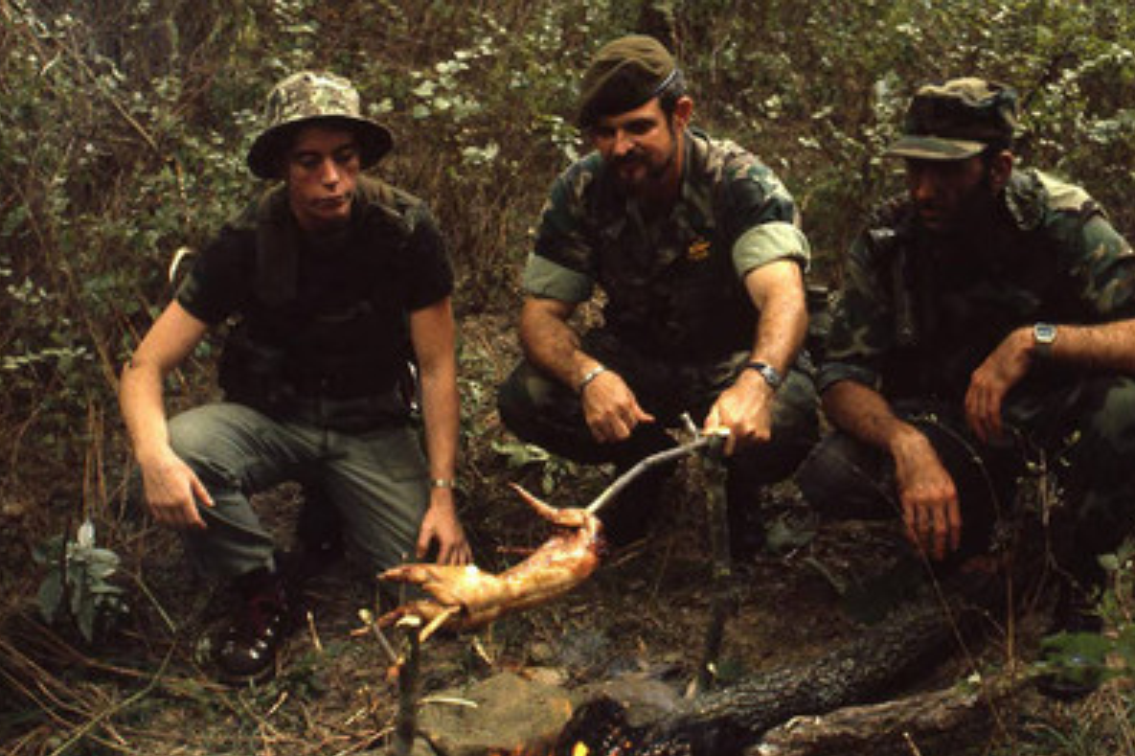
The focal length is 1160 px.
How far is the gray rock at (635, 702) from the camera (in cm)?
372.1
